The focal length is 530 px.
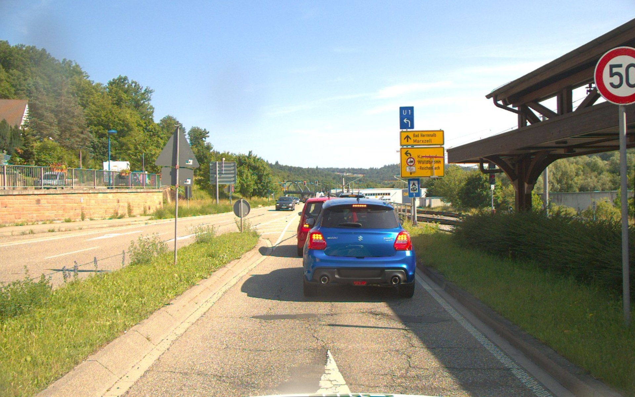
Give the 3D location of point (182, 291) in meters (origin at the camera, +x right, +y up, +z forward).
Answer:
(-2.02, -1.32, 7.70)

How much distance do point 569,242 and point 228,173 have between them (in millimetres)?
56277

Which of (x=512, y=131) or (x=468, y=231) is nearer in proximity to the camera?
(x=512, y=131)

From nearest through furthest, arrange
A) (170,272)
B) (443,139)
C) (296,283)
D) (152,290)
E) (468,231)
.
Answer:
(152,290) < (170,272) < (296,283) < (468,231) < (443,139)

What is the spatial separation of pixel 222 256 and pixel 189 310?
15.1ft

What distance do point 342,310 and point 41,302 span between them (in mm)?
3797

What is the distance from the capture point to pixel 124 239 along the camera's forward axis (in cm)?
1847

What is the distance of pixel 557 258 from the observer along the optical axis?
8943 millimetres

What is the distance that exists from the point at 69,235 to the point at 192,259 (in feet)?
39.6

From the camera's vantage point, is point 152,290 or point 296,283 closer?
point 152,290

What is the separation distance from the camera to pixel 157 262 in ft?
34.1

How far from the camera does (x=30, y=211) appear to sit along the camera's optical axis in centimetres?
2359

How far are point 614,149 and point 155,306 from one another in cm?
1200

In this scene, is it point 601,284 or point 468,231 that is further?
point 468,231

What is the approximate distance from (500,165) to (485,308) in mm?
9323

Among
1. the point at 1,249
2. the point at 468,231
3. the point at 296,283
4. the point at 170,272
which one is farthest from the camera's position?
the point at 1,249

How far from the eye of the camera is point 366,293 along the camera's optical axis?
319 inches

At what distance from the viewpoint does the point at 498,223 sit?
11.9m

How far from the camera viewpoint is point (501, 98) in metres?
15.6

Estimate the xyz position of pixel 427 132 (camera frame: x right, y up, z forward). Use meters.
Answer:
(4.27, 2.43, 21.81)

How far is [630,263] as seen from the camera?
22.9 feet

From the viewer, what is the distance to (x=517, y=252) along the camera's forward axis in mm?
11227

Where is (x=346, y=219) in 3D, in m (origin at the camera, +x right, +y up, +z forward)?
(0.41, -0.40, 9.21)
